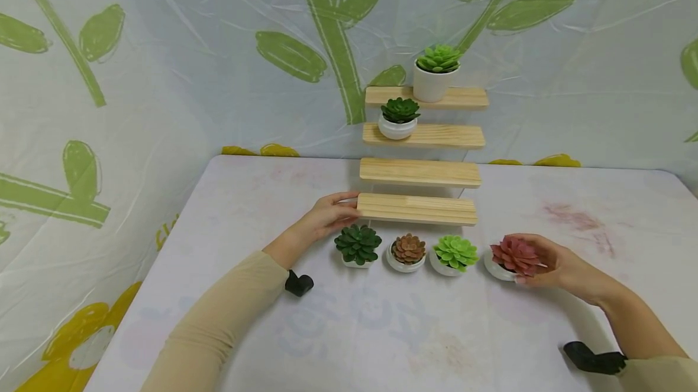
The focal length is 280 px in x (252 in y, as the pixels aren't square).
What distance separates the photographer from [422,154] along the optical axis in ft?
2.063

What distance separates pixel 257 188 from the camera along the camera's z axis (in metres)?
0.590

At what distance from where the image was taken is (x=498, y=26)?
0.404 meters

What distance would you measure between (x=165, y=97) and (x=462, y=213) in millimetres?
588

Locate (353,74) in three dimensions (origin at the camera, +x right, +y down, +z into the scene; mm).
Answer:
(8, -231, 479)

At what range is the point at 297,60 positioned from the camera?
0.449m

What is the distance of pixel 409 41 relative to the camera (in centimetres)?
42.8

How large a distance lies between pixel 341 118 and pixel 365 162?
0.437 feet

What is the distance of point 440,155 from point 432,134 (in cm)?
16.0

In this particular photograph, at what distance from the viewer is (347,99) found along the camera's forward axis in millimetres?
522

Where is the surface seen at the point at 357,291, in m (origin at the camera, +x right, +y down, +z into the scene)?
(0.013, 0.170, 0.451)

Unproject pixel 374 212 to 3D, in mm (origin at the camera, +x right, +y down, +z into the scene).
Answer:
(43, 32, 478)

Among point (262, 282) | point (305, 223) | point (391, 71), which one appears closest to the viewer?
point (262, 282)

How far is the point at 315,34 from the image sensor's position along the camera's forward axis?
0.418 metres

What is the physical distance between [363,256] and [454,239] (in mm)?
146

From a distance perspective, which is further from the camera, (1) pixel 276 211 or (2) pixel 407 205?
(1) pixel 276 211

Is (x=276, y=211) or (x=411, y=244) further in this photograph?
(x=276, y=211)

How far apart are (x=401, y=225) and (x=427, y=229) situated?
4.7 cm

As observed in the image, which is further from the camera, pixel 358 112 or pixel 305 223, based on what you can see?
pixel 358 112

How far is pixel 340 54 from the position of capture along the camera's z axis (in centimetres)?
44.8

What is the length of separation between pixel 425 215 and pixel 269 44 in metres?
0.395

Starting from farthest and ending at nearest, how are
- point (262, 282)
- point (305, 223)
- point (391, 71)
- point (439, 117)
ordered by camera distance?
point (439, 117) → point (391, 71) → point (305, 223) → point (262, 282)

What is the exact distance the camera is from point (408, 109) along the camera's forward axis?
0.432m
